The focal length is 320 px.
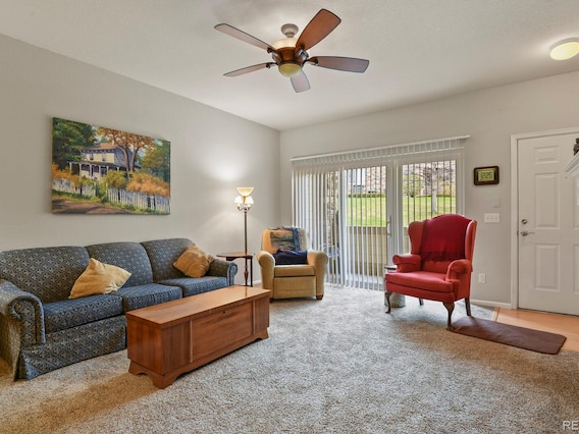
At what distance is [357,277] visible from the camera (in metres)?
4.87

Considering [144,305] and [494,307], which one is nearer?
[144,305]

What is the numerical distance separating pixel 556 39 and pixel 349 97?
2.10 metres

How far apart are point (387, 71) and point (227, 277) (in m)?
2.84

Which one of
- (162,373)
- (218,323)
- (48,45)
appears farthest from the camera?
(48,45)

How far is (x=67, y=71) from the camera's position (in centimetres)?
320

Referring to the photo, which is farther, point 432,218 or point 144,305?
point 432,218

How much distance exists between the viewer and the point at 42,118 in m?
3.06

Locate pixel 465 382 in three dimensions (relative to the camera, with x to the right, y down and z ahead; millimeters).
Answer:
(1153, 1084, 2078)

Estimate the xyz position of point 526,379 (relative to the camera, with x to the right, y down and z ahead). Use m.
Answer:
(1.58, 1.08, 2.09)

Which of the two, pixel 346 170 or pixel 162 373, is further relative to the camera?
pixel 346 170

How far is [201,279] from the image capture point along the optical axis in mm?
3541

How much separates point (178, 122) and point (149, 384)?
3095mm

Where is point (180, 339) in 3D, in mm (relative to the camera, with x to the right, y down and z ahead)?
(-733, 834, 2238)

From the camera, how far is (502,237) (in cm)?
375

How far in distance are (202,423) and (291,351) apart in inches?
39.1

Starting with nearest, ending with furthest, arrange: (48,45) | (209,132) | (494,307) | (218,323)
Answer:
(218,323)
(48,45)
(494,307)
(209,132)

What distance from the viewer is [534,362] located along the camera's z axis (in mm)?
2337

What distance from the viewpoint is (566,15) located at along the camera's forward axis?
2389 millimetres

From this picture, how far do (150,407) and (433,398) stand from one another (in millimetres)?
1669

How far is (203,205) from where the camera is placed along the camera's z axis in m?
4.48

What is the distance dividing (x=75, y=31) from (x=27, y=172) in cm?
129

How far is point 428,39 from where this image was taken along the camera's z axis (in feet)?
8.97
